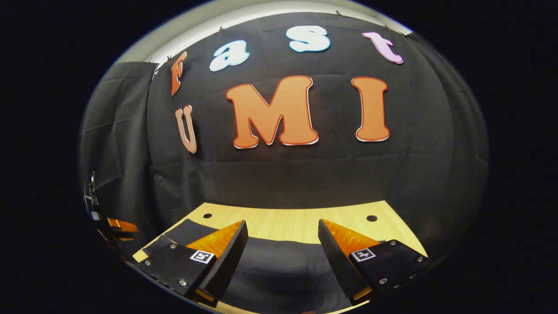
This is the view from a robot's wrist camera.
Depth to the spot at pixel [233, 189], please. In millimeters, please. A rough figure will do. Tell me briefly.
The distance between the lens and the spot at pixel [233, 189] is 747 mm.
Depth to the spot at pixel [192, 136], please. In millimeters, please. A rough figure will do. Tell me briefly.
The distance between the lens and the spot at pixel [192, 136] is 653 mm.
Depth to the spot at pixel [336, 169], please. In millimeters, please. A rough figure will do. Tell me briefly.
The distance between the lens and the spot at pixel [336, 169] is 592 mm.
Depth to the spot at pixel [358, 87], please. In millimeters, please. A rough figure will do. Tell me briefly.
The distance between the lens and the spot at pixel [358, 87] is 440 mm.
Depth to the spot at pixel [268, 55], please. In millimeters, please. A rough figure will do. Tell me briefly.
The distance between the lens and the spot at pixel [268, 55] is 479 mm.
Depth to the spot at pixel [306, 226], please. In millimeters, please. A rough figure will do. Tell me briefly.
The distance between the lens and the spot at pixel [306, 226] is 564 mm.
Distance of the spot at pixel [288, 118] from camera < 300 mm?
no
